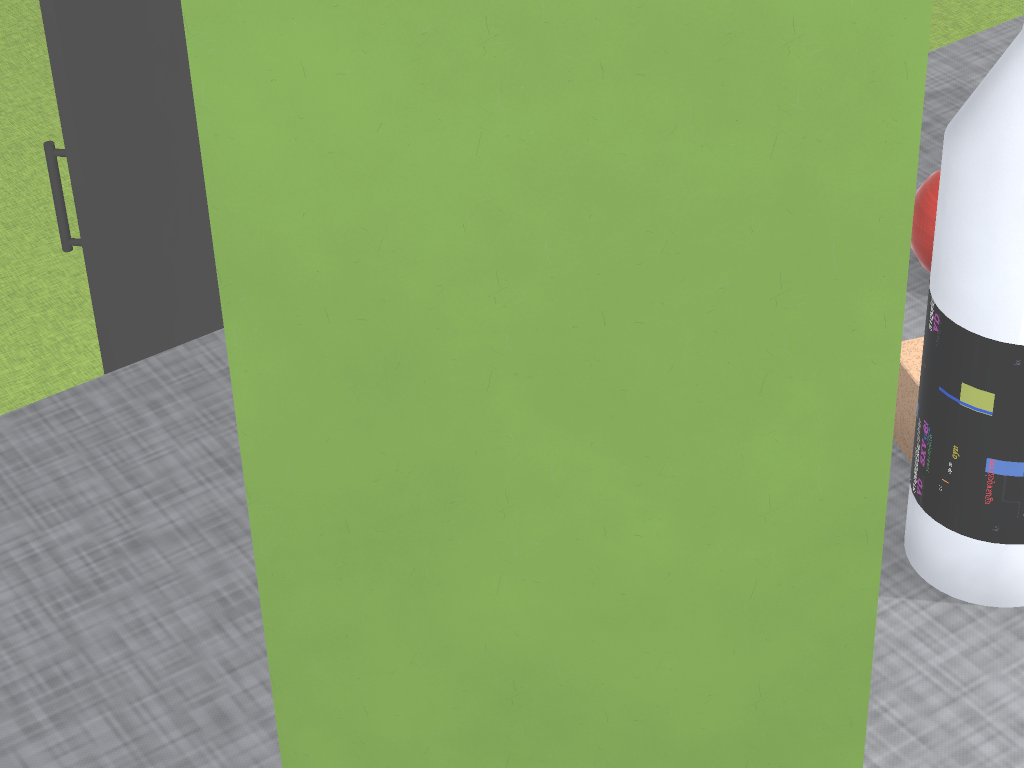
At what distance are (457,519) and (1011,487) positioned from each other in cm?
38.0

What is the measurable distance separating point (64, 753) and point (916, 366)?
1.541 ft

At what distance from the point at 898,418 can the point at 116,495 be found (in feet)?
1.357

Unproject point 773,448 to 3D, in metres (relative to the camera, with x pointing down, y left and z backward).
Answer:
(0.021, -0.084, -0.704)

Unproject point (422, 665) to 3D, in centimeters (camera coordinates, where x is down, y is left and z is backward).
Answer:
(9.9, 3.2, -77.1)

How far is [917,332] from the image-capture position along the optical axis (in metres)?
1.247

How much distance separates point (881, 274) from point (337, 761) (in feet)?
0.927

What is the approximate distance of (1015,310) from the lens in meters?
0.960

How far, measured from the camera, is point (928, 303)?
1011 mm

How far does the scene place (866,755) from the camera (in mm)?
984

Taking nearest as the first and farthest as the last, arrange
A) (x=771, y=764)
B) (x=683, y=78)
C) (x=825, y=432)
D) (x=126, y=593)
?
(x=683, y=78) → (x=825, y=432) → (x=771, y=764) → (x=126, y=593)

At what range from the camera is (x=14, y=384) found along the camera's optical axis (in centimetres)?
263.9

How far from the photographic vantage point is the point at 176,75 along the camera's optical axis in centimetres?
242.2

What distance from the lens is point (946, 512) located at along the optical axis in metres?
1.043

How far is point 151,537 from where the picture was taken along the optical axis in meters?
1.122

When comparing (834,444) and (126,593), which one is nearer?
(834,444)

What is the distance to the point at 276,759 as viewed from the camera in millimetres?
993

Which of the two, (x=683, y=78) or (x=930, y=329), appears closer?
(x=683, y=78)

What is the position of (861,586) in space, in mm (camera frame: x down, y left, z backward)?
(68, -118, -737)

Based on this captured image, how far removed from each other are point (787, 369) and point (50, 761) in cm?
46.5

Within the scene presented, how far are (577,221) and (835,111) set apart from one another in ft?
0.275

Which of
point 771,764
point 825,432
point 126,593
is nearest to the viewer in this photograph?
point 825,432
